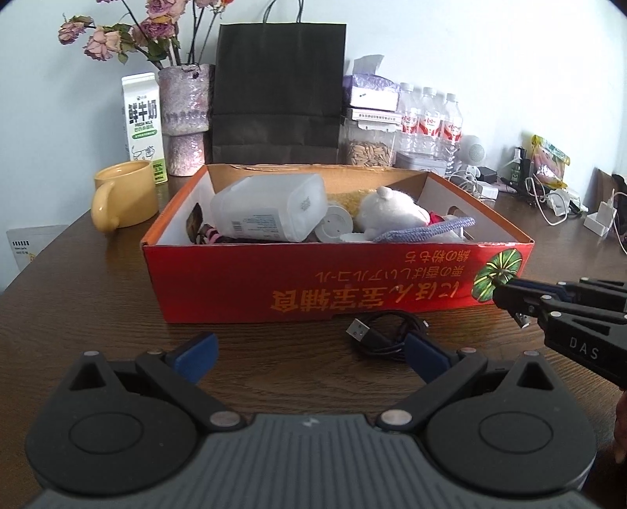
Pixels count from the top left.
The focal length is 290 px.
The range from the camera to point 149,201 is 0.371 m.
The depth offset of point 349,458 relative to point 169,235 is -0.164 m.
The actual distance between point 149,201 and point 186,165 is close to 0.219 m.
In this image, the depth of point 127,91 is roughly 0.396 m.
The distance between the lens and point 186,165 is 0.554 m.
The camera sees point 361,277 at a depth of 0.202 m.
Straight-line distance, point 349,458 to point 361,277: 0.161 m.
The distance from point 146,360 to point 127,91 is 0.552 m.
